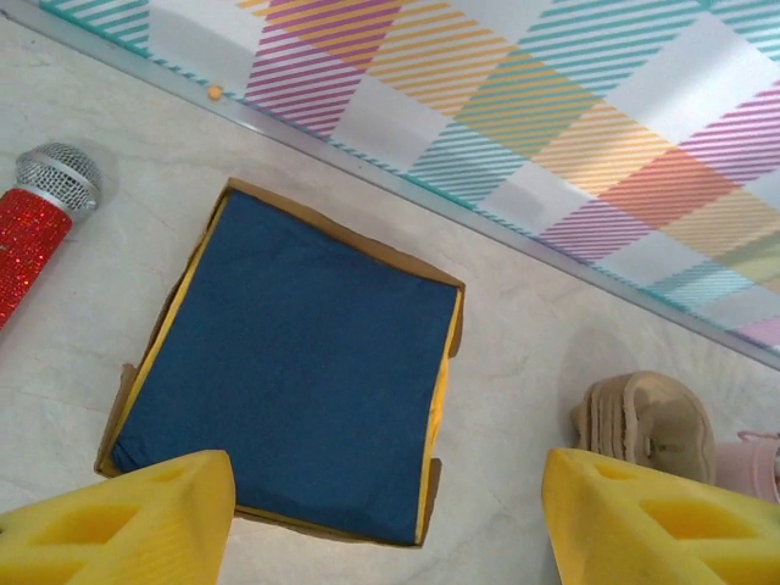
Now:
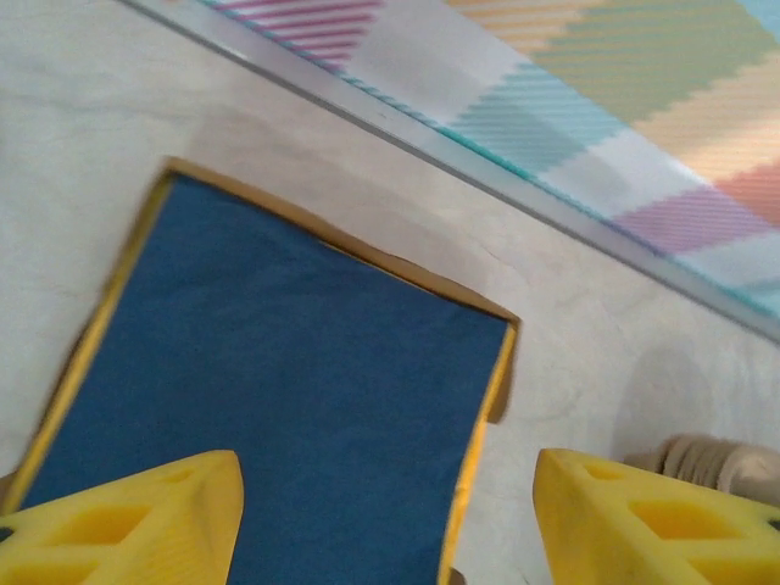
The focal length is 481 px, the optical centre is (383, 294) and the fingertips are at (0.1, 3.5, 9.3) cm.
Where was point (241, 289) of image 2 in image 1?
[274, 262]
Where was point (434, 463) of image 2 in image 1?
[412, 389]
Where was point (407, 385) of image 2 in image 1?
[389, 333]
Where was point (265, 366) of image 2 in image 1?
[290, 313]
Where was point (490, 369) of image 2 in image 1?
[448, 322]
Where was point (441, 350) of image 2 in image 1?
[411, 309]
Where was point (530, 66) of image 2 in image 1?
[456, 124]
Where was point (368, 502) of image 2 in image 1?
[366, 412]
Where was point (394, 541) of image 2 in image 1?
[386, 441]
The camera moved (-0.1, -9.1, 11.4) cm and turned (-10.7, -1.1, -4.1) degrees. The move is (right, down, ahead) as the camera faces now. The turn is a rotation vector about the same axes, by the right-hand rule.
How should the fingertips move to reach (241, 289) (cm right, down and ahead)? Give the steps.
Same point in image 1: (274, 262)
Lens distortion: small
Corrected for the turn = (274, 262) rotated by (10.7, 1.1, 4.1) degrees = (286, 162)
Shift in y = 162 - 289 = -127 px
Pixels from centre = 162 - 294 = -132 px
Depth = (focal length × move down - pixels from centre × move ahead) / shift = (481 × (-9.1) - (-132) × 11.4) / (-127) = (-4377.1 - (-1504.8)) / (-127) = -2872.3 / (-127) = 22.6 cm
Right of the camera = (x - centre x) × depth / focal length = (241 - 383) × 22.6 / 481 = -6.7 cm
Down from the camera = (y - centre y) × depth / focal length = (289 - 294) × 22.6 / 481 = -0.2 cm
Offset = (right, down, depth) - fingertips = (-6.7, -0.2, 22.6) - (0.1, 3.5, 9.3) = (-6.8, -3.7, 13.3) cm
Is that point where the fingertips would close? no
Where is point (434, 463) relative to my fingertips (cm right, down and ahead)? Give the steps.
Same point in image 1: (412, 389)
Lens distortion: small
Corrected for the turn = (412, 389) rotated by (10.7, 1.1, 4.1) degrees = (417, 300)
Shift in y = 300 - 463 = -163 px
Pixels from centre = 300 - 294 = 6 px
Depth = (focal length × move down - pixels from centre × move ahead) / shift = (481 × (-9.1) - 6 × 11.4) / (-163) = (-4377.1 - 68.4) / (-163) = -4445.5 / (-163) = 27.3 cm
Right of the camera = (x - centre x) × depth / focal length = (434 - 383) × 27.3 / 481 = 2.9 cm
Down from the camera = (y - centre y) × depth / focal length = (463 - 294) × 27.3 / 481 = 9.6 cm
Offset = (right, down, depth) - fingertips = (2.9, 9.6, 27.3) - (0.1, 3.5, 9.3) = (2.8, 6.1, 18.0) cm
Is that point where the fingertips would close? no
